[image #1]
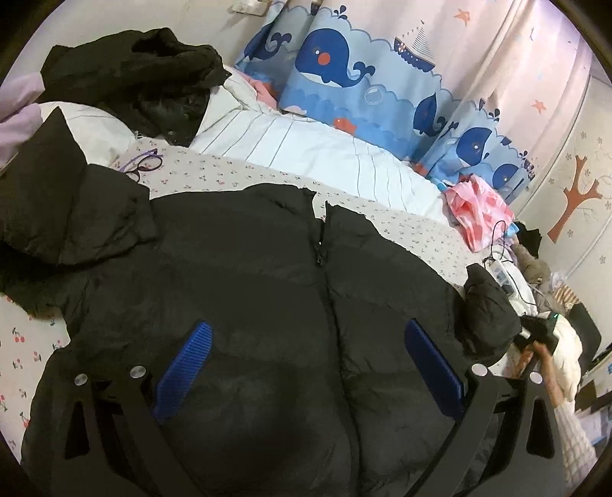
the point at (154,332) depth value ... 140 mm
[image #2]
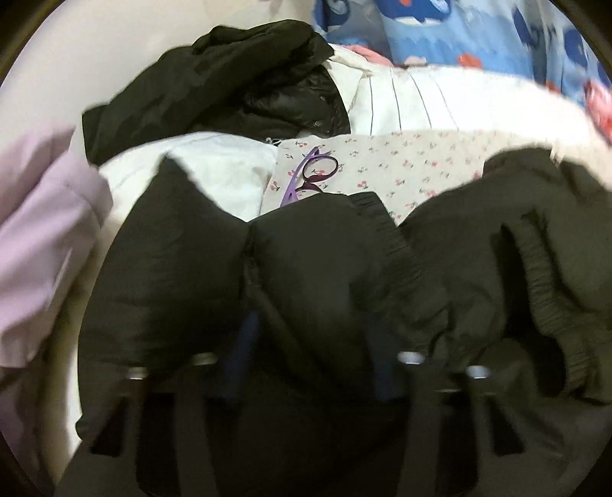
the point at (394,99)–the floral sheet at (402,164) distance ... 228 mm
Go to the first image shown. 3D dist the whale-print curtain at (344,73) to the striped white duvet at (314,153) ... 413 mm
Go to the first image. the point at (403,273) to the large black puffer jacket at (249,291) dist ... 259 mm
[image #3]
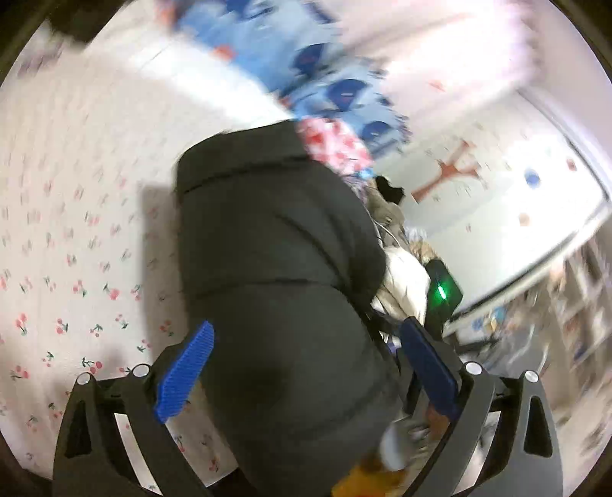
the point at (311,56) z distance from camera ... 781 mm
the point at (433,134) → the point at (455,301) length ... 1161 mm
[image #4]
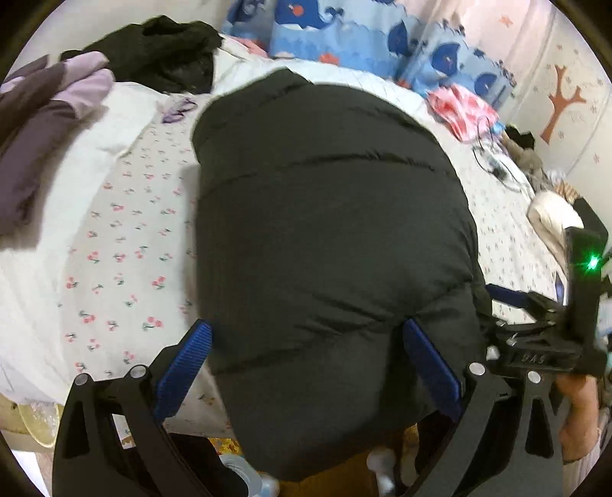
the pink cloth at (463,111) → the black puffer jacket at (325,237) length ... 1040 mm
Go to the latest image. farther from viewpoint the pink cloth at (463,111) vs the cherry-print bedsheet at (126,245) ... the pink cloth
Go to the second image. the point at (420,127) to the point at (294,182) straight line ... 249 mm
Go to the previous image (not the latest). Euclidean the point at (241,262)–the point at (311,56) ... 1090 mm
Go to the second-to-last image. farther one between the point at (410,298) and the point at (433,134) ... the point at (433,134)
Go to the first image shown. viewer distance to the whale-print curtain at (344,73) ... 672 mm
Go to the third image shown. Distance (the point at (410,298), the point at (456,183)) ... 1163 mm
